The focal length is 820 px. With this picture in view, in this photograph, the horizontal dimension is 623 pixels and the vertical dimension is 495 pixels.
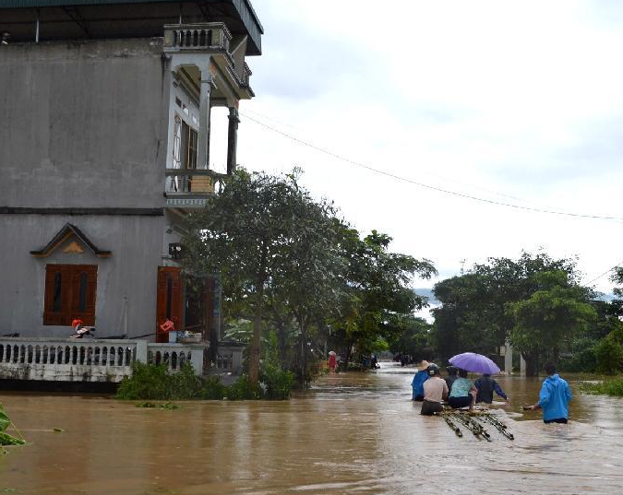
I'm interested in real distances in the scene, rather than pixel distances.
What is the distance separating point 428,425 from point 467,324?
140 ft

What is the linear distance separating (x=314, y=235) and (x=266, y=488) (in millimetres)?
12342

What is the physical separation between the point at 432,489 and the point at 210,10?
18944mm

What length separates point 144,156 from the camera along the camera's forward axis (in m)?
22.1

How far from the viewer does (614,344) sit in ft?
144

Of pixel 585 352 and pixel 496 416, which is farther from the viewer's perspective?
pixel 585 352

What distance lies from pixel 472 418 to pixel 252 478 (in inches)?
267

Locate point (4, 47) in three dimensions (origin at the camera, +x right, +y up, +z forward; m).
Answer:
(-8.70, 5.67, 23.05)

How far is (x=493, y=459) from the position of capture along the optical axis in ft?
32.0

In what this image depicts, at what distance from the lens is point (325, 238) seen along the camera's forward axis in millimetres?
19766

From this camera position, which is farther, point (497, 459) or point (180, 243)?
point (180, 243)

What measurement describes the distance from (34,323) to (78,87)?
6.62 metres

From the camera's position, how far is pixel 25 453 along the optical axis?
878 cm

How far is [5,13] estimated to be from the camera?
78.5ft

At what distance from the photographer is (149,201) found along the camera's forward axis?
21.8 m

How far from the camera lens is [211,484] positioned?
290 inches

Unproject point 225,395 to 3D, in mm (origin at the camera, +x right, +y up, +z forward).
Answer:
(-2020, -3498, 19136)

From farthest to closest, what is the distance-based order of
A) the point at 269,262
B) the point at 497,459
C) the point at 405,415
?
the point at 269,262 → the point at 405,415 → the point at 497,459

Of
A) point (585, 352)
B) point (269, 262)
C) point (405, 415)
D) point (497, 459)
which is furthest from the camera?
point (585, 352)

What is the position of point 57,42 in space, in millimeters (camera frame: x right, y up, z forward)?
(-7101, 5732, 22851)

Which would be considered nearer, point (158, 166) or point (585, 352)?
point (158, 166)

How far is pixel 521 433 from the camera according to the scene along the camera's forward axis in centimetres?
1317

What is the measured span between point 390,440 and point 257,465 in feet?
11.5
